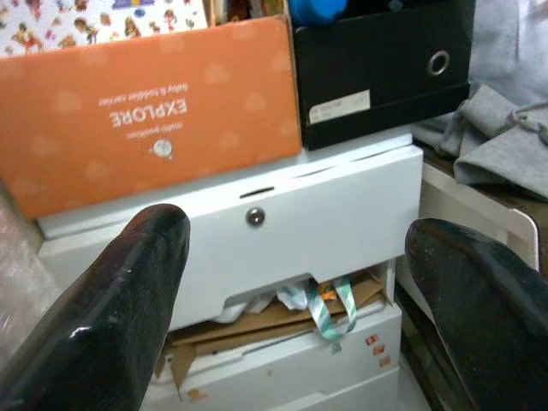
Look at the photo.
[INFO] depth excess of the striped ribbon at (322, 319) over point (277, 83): 17.7 cm.
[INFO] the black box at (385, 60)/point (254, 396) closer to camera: The black box at (385, 60).
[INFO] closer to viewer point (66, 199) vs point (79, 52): Point (79, 52).
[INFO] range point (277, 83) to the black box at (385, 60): 11.0 cm.
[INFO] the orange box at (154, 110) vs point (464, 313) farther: The orange box at (154, 110).
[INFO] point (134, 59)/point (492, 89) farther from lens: Point (492, 89).
